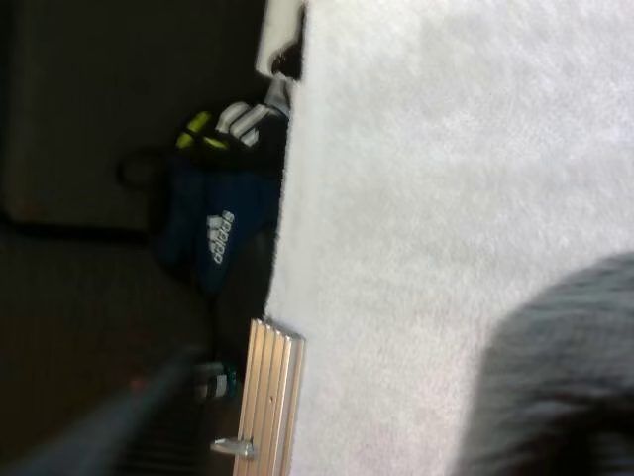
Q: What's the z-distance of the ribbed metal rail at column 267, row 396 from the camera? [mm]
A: The ribbed metal rail at column 267, row 396 sits about 593 mm away.
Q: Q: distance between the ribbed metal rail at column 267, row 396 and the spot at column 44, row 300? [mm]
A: The distance is about 862 mm.
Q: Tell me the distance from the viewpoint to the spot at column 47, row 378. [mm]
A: I'd estimate 1291 mm.
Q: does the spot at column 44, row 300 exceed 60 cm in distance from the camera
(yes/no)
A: yes
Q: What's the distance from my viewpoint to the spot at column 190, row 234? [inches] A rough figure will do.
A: It's about 51 in away.
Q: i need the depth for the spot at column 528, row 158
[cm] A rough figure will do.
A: Around 36 cm.
